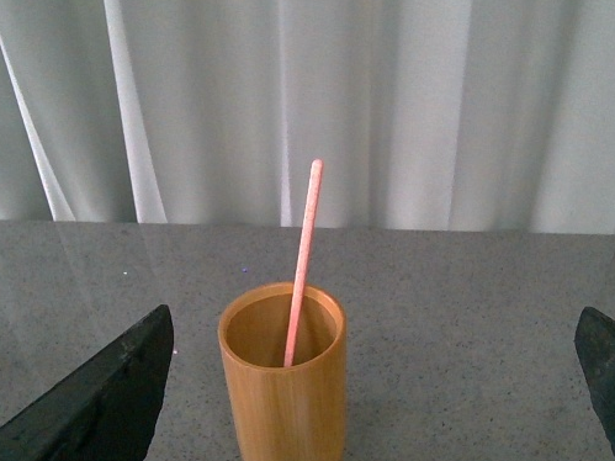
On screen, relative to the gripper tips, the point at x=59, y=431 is lower.
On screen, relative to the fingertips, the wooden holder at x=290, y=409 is lower.
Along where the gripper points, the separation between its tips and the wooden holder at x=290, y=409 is 122 millimetres.
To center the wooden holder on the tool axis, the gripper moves 29 millimetres left and 186 millimetres down.
